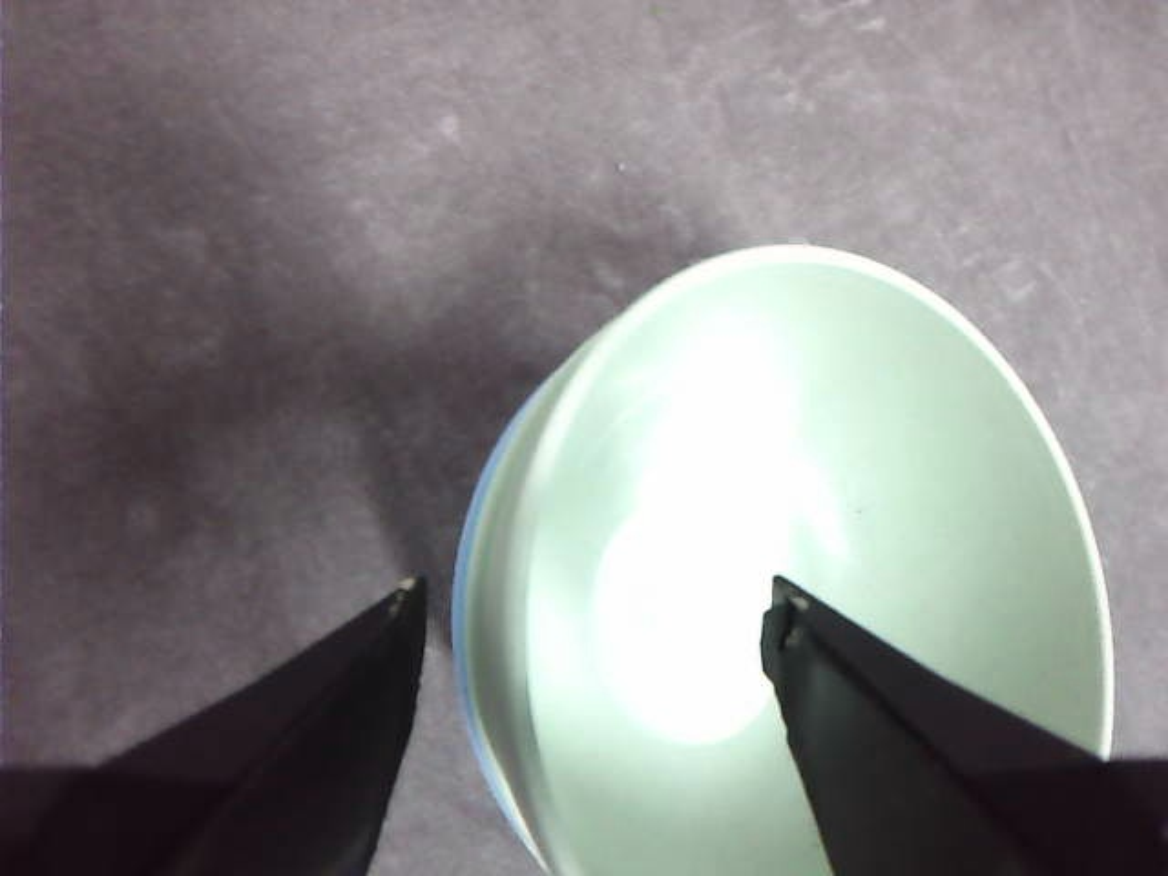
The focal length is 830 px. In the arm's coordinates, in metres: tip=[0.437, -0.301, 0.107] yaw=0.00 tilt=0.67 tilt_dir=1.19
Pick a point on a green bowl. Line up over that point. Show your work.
Green bowl: at (822, 493)
Going straight down, the gripper lands at: (518, 623)
Offset right in the picture ≈ 0.079 m
Offset up in the picture ≈ 0.033 m
Picture right, in the arm's axes = (cos(yaw), sin(yaw)) = (cos(0.00), sin(0.00)) = (1.000, 0.000)
Picture up, in the arm's axes = (-sin(yaw), cos(yaw)) = (0.000, 1.000)
Move = offset right × picture right + offset up × picture up = 0.079 × (1.000, 0.000) + 0.033 × (0.000, 1.000) = (0.079, 0.033) m
Goal = tip + move = (0.437, -0.301) + (0.079, 0.033) = (0.516, -0.268) m
Length of the move = √(0.079² + 0.033²) = 0.086 m
Lined up before the move (within 0.02 m)? 0.086 ≥ 0.02, so no
